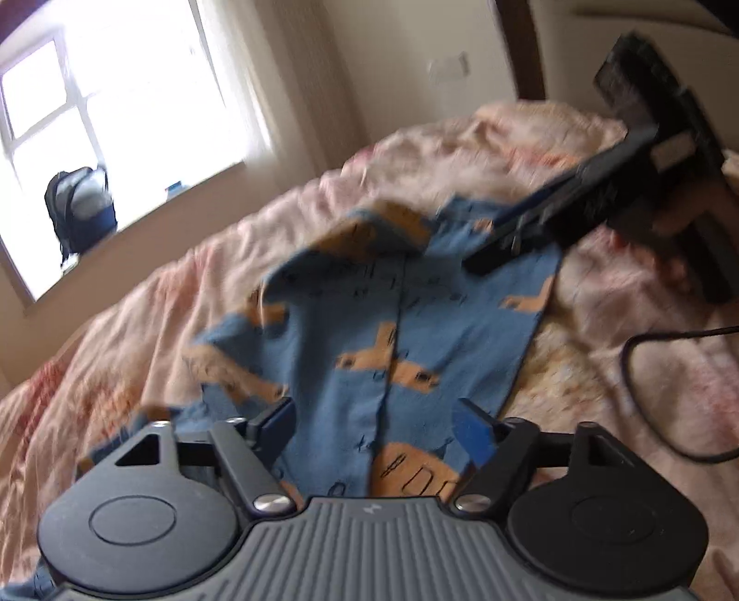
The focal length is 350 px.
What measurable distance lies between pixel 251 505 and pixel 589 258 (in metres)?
0.258

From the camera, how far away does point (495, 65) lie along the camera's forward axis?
78.3 cm

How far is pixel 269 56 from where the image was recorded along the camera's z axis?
44.19 inches

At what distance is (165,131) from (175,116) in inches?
4.48

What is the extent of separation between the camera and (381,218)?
25.3 centimetres

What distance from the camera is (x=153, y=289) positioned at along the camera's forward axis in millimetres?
335

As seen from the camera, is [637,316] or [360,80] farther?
[360,80]

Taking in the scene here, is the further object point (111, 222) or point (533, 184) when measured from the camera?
point (111, 222)

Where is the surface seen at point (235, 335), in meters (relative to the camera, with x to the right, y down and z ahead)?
(-0.096, 0.006, 0.218)

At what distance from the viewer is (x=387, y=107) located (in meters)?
1.403

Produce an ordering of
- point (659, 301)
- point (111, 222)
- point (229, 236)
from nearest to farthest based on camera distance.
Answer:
1. point (659, 301)
2. point (229, 236)
3. point (111, 222)

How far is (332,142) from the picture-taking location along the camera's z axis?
147.2 cm

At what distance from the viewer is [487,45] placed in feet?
2.465

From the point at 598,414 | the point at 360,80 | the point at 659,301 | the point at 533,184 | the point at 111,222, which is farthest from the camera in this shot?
the point at 360,80

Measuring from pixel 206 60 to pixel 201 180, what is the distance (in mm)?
1026

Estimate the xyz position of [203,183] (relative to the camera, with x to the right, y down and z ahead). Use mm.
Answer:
(-814, -667, 1359)

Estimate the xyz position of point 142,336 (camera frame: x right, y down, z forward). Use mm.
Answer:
(-226, 10, 273)

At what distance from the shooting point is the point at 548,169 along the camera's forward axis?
309mm

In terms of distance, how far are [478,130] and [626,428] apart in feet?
1.702

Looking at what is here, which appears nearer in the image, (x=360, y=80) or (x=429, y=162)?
(x=429, y=162)

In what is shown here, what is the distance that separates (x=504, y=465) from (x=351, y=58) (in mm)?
1856

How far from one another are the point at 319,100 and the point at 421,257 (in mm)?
1503

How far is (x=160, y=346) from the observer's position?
25.4 cm
